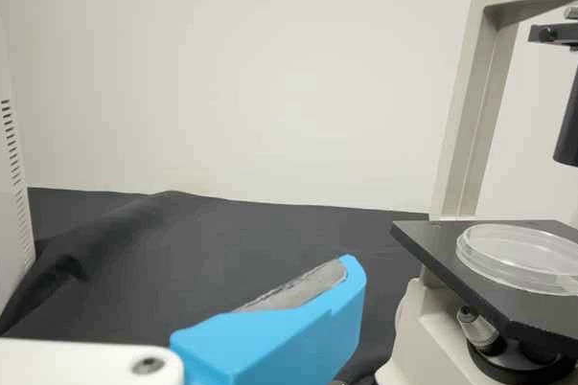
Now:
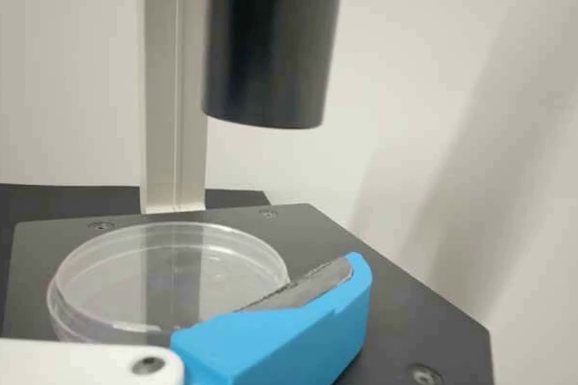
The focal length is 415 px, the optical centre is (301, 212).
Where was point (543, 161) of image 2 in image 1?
out of view
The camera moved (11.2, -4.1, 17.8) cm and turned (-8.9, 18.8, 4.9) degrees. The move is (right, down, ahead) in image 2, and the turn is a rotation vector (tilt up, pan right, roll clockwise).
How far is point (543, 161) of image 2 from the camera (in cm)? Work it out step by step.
Match in image 1: out of view, so can't triangulate
Depth by eye ≈ 30.0 cm
